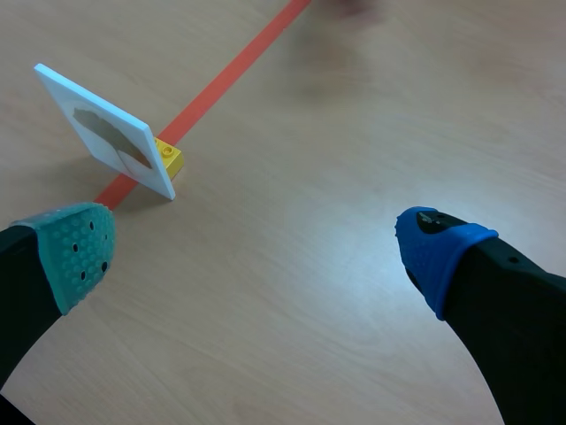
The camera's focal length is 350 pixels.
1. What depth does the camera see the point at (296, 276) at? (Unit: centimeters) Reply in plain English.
The point at (296, 276) appears at a camera distance of 28.8 centimeters.
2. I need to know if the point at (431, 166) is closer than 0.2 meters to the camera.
No
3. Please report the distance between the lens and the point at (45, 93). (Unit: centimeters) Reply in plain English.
The point at (45, 93) appears at a camera distance of 34.5 centimeters.
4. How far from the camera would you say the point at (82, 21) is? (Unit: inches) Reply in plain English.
From where the picture was taken, the point at (82, 21) is about 15.3 inches away.
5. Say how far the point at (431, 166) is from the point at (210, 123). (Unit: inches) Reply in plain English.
Measured point to point, the point at (431, 166) and the point at (210, 123) are 8.8 inches apart.
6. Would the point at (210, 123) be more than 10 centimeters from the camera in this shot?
Yes
